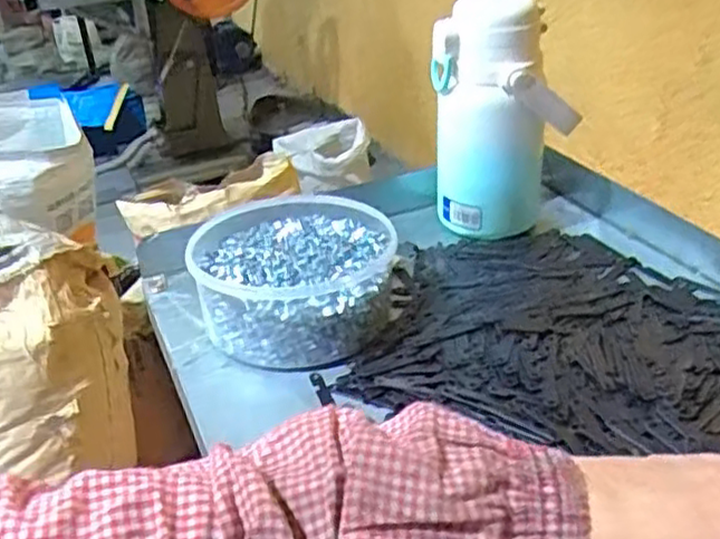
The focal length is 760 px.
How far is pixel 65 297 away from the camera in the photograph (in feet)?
3.900

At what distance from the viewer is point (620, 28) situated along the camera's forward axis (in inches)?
66.68

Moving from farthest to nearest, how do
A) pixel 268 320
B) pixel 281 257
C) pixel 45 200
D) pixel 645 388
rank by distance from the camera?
1. pixel 45 200
2. pixel 281 257
3. pixel 268 320
4. pixel 645 388

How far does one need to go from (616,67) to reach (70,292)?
126.2cm

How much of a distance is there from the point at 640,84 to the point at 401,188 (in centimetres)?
115.6

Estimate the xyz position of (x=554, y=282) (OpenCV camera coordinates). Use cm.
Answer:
(15.1, 1.0, 59.9)

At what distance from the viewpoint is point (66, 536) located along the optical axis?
27.3 cm

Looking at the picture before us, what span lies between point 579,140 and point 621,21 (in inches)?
11.74

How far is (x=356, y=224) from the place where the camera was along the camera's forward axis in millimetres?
599

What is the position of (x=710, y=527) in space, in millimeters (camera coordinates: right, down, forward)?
(131, 97, 292)

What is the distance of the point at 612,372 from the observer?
47.5cm

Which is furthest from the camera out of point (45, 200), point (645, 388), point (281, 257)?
point (45, 200)

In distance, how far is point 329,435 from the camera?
1.043ft

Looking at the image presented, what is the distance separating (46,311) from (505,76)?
846mm

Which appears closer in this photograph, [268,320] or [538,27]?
[268,320]

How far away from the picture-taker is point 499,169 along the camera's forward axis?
2.122 ft

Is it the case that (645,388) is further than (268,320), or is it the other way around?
(268,320)

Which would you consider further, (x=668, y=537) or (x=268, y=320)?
(x=268, y=320)

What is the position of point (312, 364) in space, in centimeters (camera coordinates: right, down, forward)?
(-3.3, 6.5, 52.6)

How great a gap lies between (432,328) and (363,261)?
68mm

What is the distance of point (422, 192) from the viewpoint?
2.377 ft

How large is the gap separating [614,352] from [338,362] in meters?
0.182

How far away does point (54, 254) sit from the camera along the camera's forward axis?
1.196 metres
